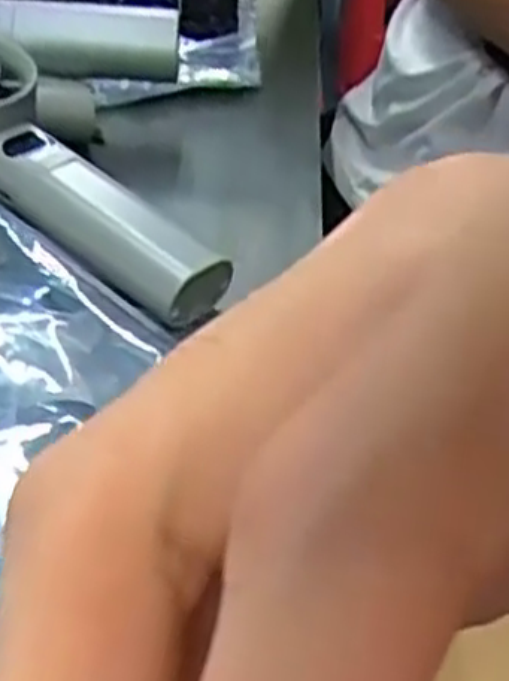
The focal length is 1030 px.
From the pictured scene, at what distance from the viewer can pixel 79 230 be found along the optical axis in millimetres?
379

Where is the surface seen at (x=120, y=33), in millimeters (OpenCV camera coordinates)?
(-61, -140, 490)

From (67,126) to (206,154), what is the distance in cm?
6.6

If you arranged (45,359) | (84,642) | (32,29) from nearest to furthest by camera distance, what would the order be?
(84,642), (45,359), (32,29)

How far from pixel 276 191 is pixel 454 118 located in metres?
0.321

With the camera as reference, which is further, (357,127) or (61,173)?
(357,127)

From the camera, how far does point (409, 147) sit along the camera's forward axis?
30.39 inches

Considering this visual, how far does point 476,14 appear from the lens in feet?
2.024

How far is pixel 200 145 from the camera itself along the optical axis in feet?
1.604

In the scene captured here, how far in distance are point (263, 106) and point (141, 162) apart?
6.9cm

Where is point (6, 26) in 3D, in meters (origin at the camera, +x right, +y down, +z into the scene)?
(-0.113, -0.142, 0.489)

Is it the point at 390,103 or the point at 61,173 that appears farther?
the point at 390,103

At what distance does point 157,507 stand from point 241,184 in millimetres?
377

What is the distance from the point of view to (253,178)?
0.458 meters

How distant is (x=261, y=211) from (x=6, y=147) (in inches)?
4.24

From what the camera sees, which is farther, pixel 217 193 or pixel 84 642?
pixel 217 193

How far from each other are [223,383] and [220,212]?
365mm

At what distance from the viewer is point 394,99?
0.787 m

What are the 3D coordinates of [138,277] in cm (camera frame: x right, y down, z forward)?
(-4.1, -2.2, 36.7)

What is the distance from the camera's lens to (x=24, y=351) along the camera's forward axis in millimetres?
320

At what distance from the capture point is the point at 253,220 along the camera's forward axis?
44.3 cm

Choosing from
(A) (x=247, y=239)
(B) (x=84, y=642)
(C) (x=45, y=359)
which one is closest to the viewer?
(B) (x=84, y=642)

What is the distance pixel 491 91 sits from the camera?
2.325 ft
